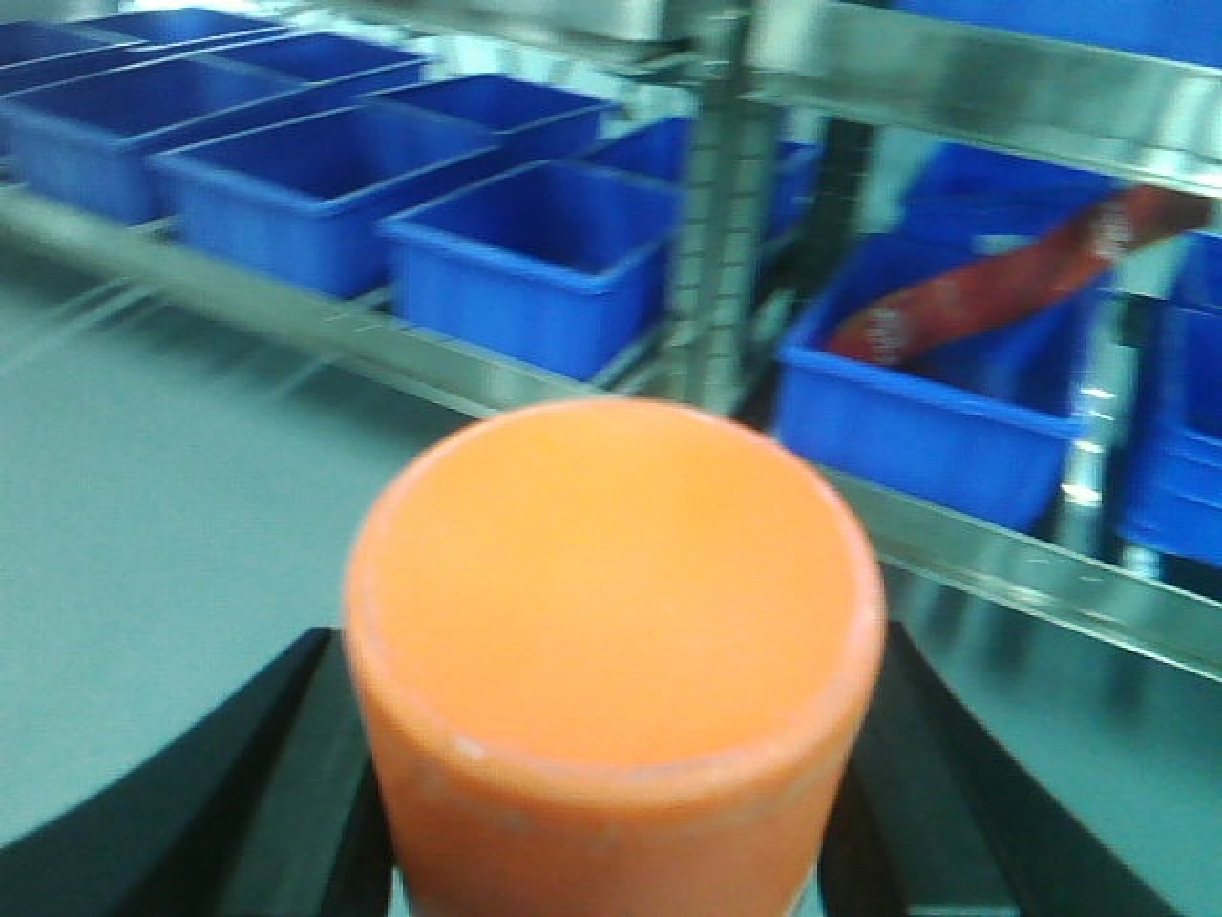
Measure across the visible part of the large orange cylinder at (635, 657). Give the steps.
Real size: about 4.8 cm
Edge pixels: (348, 657), (881, 657)
Size in pixels = 881 - 348 = 533 px
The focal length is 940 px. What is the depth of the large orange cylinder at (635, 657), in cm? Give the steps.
Depth = focal length * real size / size in pixels = 940 * 4.8 / 533 = 8.5 cm
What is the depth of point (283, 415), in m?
1.82
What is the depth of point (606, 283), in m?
1.25
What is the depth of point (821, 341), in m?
1.32
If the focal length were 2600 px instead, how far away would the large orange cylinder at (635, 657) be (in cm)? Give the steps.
Depth = focal length * real size / size in pixels = 2600 * 4.8 / 533 = 23.4 cm
